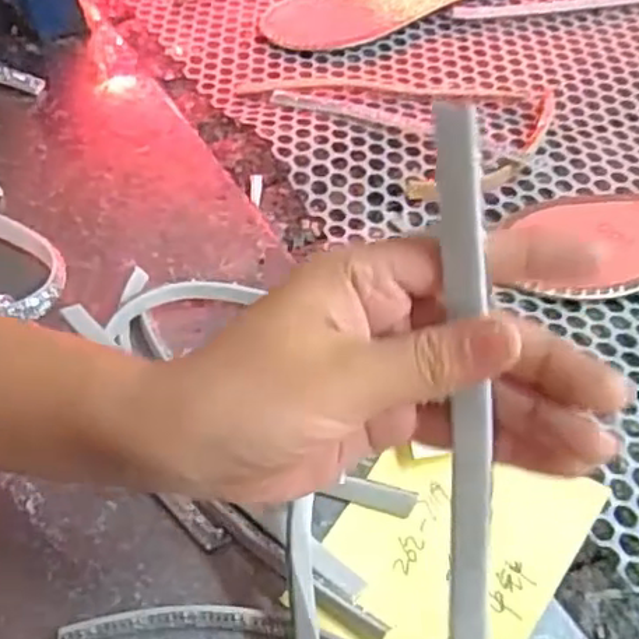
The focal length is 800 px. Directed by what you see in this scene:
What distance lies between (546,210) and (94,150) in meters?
0.306

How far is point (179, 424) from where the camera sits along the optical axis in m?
0.236

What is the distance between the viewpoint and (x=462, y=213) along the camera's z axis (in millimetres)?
244

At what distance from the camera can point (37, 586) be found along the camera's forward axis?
34.5cm

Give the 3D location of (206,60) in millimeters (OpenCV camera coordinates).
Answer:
(-96, -214, 677)

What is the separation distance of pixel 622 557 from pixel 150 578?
0.225m

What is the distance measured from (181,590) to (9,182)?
31.7 centimetres

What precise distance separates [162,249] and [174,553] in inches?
8.00

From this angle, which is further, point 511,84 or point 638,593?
point 511,84

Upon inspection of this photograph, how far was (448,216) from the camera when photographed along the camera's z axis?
24.6 cm

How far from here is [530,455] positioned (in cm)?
25.0

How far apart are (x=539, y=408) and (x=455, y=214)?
0.204ft

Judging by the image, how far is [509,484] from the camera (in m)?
0.383

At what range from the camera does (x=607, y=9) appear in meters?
0.709

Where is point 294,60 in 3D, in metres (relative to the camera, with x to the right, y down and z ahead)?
(-0.023, -0.210, 0.675)

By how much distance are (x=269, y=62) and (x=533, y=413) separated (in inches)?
19.79

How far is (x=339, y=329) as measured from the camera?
24.0cm

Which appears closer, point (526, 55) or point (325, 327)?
point (325, 327)

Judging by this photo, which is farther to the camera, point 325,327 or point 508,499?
point 508,499

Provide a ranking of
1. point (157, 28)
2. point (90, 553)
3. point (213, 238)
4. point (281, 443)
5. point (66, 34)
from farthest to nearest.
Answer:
point (157, 28) > point (66, 34) > point (213, 238) > point (90, 553) > point (281, 443)

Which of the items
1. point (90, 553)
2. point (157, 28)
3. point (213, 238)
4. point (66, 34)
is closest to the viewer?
point (90, 553)

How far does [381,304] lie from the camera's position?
24.6 cm

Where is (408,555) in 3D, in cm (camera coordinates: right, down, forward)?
(4.1, 10.9, 36.7)
